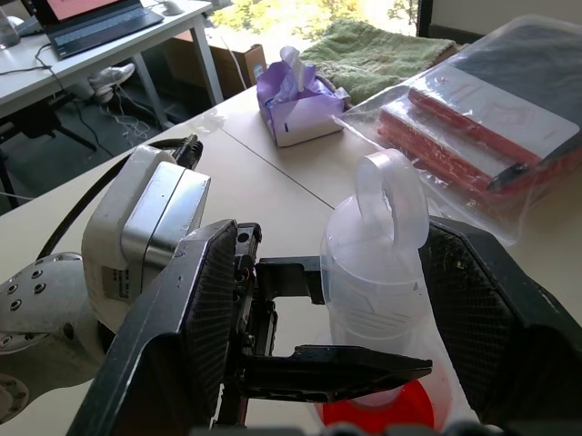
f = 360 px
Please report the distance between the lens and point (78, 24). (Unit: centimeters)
117.2 cm
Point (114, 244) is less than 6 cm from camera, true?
no
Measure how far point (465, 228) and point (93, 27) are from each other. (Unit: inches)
54.5 in
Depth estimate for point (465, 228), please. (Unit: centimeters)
8.2 cm
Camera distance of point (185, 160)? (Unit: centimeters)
14.6 cm
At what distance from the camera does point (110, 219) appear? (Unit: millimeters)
109 mm
